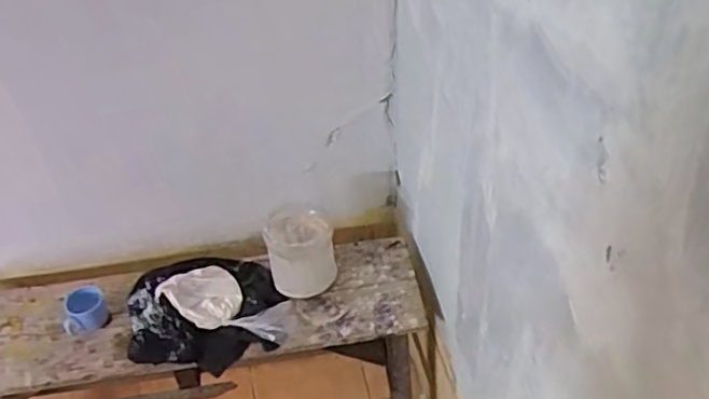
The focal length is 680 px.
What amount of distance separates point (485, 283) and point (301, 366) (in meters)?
0.848

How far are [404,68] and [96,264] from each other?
87.6 cm

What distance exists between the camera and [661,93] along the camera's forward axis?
1.711 feet

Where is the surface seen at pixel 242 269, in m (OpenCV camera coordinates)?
(-0.252, 0.157, 1.539)

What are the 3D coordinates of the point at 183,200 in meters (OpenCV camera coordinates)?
(-0.429, 0.001, 1.711)

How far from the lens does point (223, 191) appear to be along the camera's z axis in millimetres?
1669

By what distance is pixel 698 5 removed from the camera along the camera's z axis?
0.461 metres

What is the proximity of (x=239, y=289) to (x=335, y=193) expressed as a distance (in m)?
0.357

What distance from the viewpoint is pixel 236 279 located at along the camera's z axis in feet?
4.897

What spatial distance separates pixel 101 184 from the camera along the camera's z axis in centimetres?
166.1

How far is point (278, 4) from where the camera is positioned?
1.130 m

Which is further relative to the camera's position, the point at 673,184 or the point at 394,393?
the point at 394,393

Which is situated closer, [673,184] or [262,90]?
[673,184]

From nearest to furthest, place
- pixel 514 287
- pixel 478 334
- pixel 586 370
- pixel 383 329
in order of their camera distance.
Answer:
pixel 586 370 → pixel 514 287 → pixel 478 334 → pixel 383 329

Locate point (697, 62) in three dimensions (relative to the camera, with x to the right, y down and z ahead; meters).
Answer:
(0.239, -0.096, 0.475)

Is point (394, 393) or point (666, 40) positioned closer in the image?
point (666, 40)

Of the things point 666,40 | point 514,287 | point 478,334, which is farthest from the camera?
point 478,334

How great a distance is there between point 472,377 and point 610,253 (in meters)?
0.705

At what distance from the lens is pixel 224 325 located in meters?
1.371

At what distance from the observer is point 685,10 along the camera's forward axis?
472 millimetres

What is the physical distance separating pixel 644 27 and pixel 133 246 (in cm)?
136.2

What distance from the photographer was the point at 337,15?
47.50 inches

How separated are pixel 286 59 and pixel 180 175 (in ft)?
1.632
